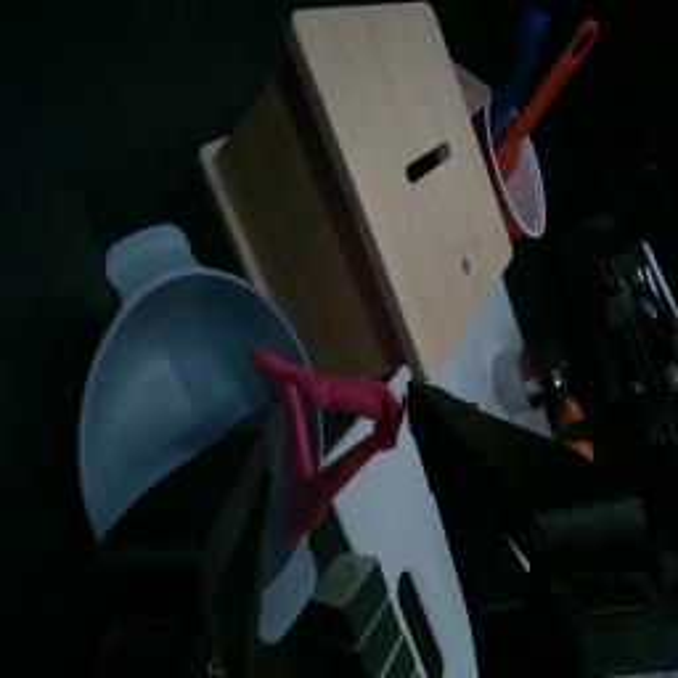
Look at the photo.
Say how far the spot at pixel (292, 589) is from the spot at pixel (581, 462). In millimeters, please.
around 150 millimetres
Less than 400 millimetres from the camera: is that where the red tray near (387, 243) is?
This image doesn't seem to have a red tray in it.
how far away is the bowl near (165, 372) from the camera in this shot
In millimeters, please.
around 219 millimetres
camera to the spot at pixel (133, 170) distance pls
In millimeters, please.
around 231 millimetres
